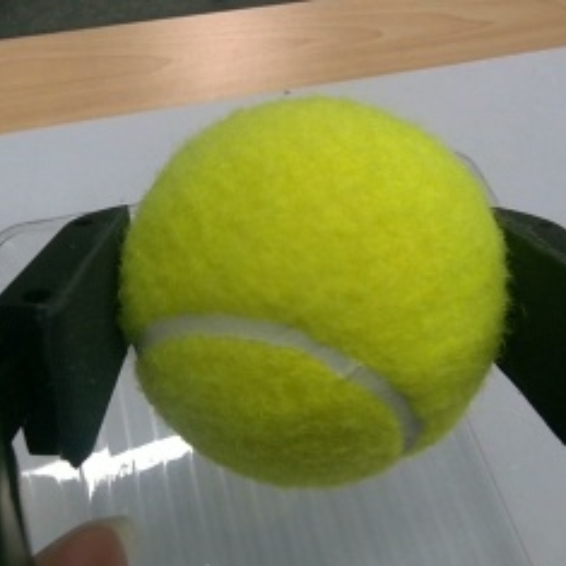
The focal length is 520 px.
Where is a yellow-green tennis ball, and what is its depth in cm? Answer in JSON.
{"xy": [311, 292], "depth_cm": 5.9}
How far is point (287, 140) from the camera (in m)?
0.065
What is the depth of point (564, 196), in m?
0.267
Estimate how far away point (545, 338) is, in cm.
8.7
